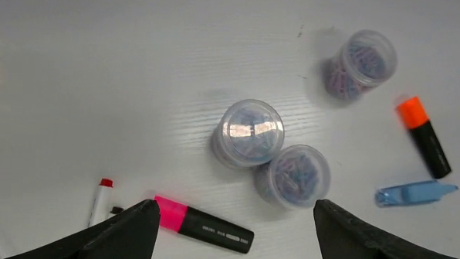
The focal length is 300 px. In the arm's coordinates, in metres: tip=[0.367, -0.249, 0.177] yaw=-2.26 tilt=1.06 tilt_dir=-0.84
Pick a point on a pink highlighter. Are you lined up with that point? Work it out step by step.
Pink highlighter: at (180, 218)
Spot straight below the gripper: (201, 211)
Gap right in the image ~ -0.020 m
Gap up in the image ~ -0.006 m
Image right, in the arm's axes = (cos(yaw), sin(yaw)) = (cos(-2.26), sin(-2.26)) = (-0.636, -0.772)
Image up, in the arm's axes = (-sin(yaw), cos(yaw)) = (0.772, -0.636)
Move = gap right * image right + gap up * image up = -0.020 * (-0.636, -0.772) + (-0.006) * (0.772, -0.636) = (0.008, 0.019) m
Goal = tip + move = (0.367, -0.249) + (0.008, 0.019) = (0.375, -0.230) m
Distance to move = sqrt(0.008**2 + 0.019**2) = 0.021 m
Lined up (within 0.02 m)? 0.021 >= 0.02, so no
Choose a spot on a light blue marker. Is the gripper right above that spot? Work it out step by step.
Light blue marker: at (427, 191)
Spot straight below the gripper: (201, 211)
Gap right in the image ~ 0.266 m
Gap up in the image ~ 0.025 m
Image right, in the arm's axes = (cos(yaw), sin(yaw)) = (cos(-2.26), sin(-2.26)) = (-0.636, -0.772)
Image up, in the arm's axes = (-sin(yaw), cos(yaw)) = (0.772, -0.636)
Move = gap right * image right + gap up * image up = 0.266 * (-0.636, -0.772) + 0.025 * (0.772, -0.636) = (-0.150, -0.221) m
Goal = tip + move = (0.367, -0.249) + (-0.150, -0.221) = (0.217, -0.470) m
Distance to move = sqrt((-0.150)**2 + (-0.221)**2) = 0.267 m
Lined up (within 0.02 m)? 0.267 >= 0.02, so no
